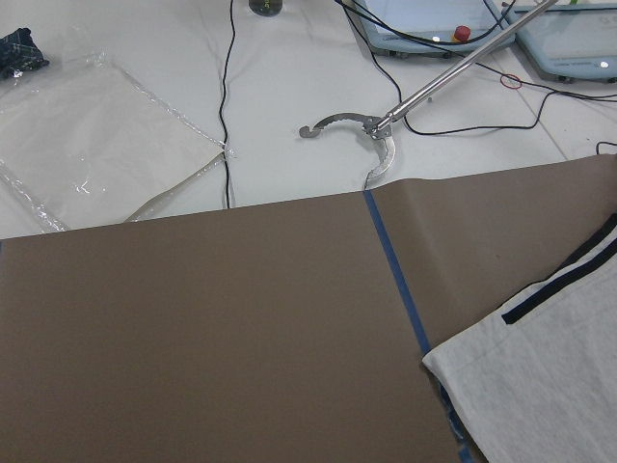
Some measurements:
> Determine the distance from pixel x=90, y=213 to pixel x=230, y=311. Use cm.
29.1 centimetres
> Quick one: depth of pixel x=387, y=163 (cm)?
68.8 centimetres
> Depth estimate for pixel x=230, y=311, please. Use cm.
44.0 centimetres
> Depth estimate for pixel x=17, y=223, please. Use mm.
586 millimetres
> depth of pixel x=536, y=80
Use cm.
85.9 centimetres
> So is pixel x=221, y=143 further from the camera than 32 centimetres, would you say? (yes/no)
Yes
